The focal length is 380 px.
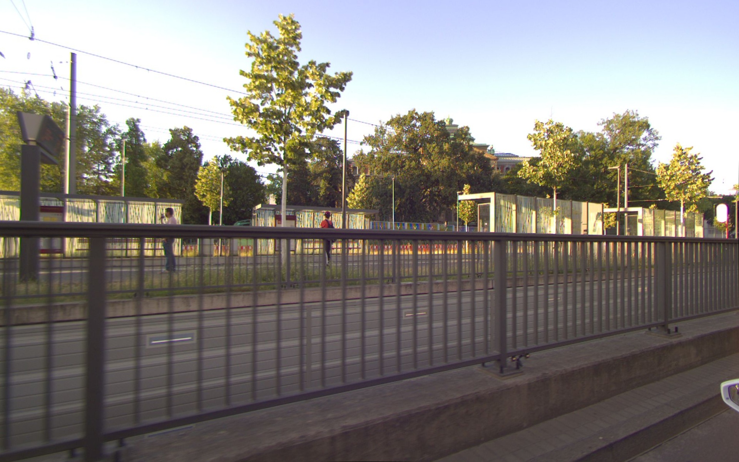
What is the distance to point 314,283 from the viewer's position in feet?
26.9

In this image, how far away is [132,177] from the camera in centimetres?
5346

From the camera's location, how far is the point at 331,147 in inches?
338

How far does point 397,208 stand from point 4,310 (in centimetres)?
6565

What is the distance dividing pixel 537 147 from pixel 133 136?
5877cm

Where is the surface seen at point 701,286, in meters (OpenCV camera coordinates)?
(3.94, 0.61, 4.54)

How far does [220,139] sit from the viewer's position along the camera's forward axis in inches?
364

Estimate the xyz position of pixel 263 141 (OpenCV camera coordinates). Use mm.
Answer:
(-2565, -2089, 8914)

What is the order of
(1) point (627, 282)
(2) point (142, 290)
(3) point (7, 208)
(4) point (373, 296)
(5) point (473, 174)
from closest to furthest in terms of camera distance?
(1) point (627, 282) → (2) point (142, 290) → (4) point (373, 296) → (3) point (7, 208) → (5) point (473, 174)

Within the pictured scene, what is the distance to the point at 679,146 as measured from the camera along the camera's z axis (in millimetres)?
19019

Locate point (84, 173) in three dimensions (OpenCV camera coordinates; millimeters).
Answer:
(-46805, -9510, 61733)

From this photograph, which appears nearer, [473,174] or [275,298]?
[275,298]

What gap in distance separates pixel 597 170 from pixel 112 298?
72842 mm

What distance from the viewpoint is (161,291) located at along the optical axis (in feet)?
21.8

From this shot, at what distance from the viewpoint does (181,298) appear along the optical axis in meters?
6.35

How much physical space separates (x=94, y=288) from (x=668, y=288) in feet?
28.8

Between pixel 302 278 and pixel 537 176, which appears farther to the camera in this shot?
pixel 537 176

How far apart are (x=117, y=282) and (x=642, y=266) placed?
28.2 ft

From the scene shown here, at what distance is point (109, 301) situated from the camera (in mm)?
5863

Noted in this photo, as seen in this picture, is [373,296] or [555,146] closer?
[373,296]

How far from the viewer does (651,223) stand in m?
20.5

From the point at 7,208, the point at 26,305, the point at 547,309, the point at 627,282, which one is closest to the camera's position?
the point at 627,282

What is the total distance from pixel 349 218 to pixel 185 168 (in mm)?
42079
